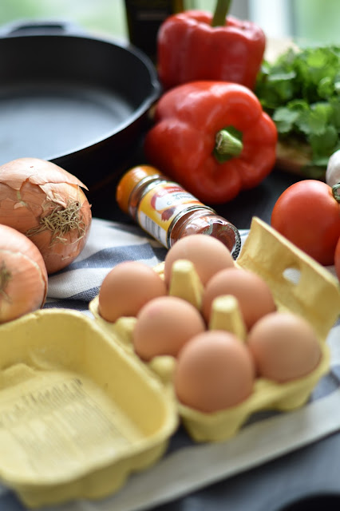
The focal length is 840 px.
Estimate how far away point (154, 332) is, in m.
0.439
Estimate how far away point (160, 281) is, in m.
0.472
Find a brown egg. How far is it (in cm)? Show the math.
Position in the image: (214, 372)
Edge pixels: (183, 403), (242, 342)
Size in the image = √((242 − 183)² + (403 − 342)²) = 85 px
Actual size ≈ 4.2 cm
Distance from the camera = focal length × actual size ÷ size in the image = 840 × 4.2 ÷ 85 = 41.5 cm
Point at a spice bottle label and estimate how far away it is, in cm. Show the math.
Position in the image: (164, 208)
Edge pixels: (144, 230), (183, 188)
Size in the image = √((183 − 144)² + (230 − 188)²) = 57 px
Actual size ≈ 3.9 cm
Distance from the camera = focal length × actual size ÷ size in the image = 840 × 3.9 ÷ 57 = 57.5 cm
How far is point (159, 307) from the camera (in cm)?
44.1
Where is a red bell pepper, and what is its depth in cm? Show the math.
Position in the image: (212, 140)
Edge pixels: (155, 119), (274, 160)
Size in the image = √((274 − 155)² + (160 − 119)²) = 126 px
Actual size ≈ 9.6 cm
Distance from the camera = focal length × actual size ÷ size in the image = 840 × 9.6 ÷ 126 = 64.0 cm
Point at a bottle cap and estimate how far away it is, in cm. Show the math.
Position in the image: (132, 184)
Edge pixels: (117, 202), (147, 165)
Size in the image = √((147 − 117)² + (202 − 165)²) = 48 px
Actual size ≈ 3.4 cm
Distance from the camera = focal length × actual size ÷ size in the image = 840 × 3.4 ÷ 48 = 59.5 cm
